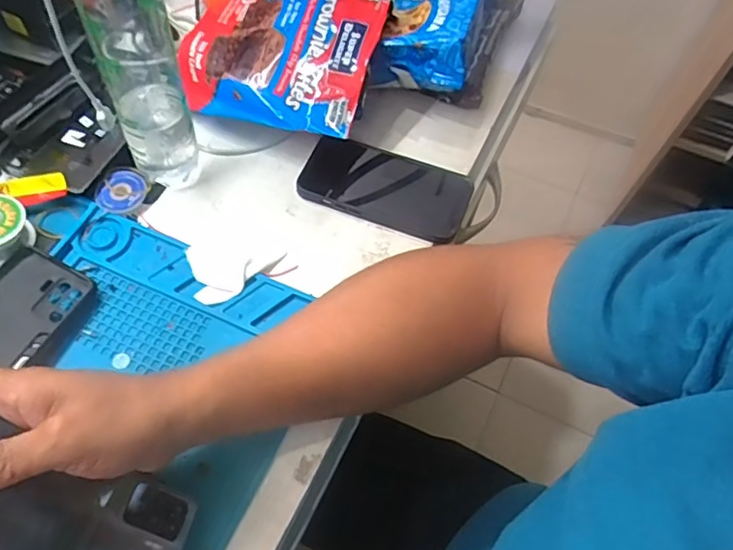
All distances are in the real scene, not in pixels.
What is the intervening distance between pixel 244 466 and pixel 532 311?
22.0 cm

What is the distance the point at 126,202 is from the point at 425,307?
0.29m

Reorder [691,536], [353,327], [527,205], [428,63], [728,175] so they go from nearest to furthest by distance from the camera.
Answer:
1. [691,536]
2. [353,327]
3. [428,63]
4. [728,175]
5. [527,205]

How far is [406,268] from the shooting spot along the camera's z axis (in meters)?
0.39

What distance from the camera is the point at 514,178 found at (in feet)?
5.02

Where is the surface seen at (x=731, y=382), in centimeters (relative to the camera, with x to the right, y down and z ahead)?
(15.4, 4.6, 25.9)

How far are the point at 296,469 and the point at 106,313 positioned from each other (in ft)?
0.65

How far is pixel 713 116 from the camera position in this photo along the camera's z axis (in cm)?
104.0

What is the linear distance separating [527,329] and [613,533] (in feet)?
0.41

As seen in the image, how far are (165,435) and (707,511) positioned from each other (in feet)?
0.86

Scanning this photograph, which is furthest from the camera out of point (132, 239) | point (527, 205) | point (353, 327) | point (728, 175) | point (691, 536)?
point (527, 205)

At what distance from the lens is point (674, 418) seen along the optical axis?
277mm

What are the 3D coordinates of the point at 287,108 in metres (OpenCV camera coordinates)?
(-0.074, -0.151, 0.522)

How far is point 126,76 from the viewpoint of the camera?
565mm

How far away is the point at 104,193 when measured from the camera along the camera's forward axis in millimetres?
494

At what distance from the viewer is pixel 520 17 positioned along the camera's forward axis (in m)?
0.65

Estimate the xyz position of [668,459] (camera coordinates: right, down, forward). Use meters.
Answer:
(0.136, 0.085, 0.273)

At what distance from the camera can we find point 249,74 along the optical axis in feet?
1.72

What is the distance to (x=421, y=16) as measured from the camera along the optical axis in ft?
1.78

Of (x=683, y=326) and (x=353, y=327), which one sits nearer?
(x=683, y=326)

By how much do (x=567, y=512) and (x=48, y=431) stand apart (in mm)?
289

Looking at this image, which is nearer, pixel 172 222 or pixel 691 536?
pixel 691 536

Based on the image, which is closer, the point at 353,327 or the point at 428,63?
the point at 353,327
